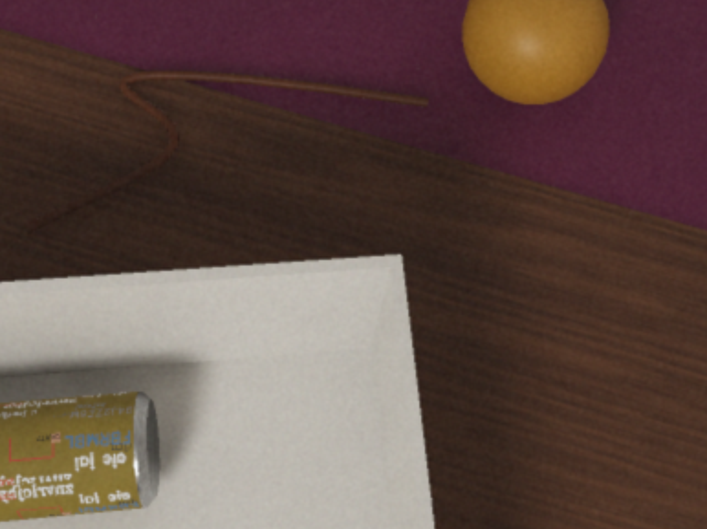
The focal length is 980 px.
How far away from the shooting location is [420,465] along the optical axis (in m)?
0.375

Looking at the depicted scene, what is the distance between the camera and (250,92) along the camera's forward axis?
1.872 ft

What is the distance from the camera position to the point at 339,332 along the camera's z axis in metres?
0.481

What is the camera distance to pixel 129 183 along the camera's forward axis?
21.24 inches

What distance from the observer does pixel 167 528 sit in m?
0.476

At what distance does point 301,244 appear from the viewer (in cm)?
53.5

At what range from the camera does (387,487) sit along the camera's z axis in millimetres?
479

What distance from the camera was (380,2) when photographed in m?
0.598
